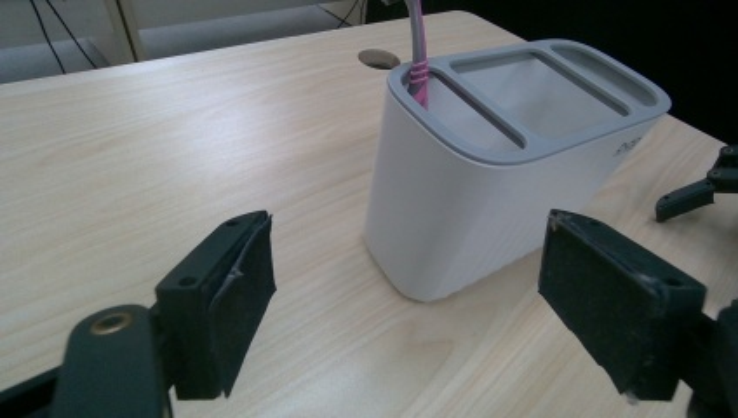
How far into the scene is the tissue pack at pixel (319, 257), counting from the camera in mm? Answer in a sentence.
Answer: I can't find the tissue pack in this picture.
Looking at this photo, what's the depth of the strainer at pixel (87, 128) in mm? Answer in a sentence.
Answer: No strainer in view, so I can't say.
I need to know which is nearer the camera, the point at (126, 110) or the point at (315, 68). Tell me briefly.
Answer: The point at (126, 110), by the look of it.
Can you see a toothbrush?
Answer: yes
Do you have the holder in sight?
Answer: yes
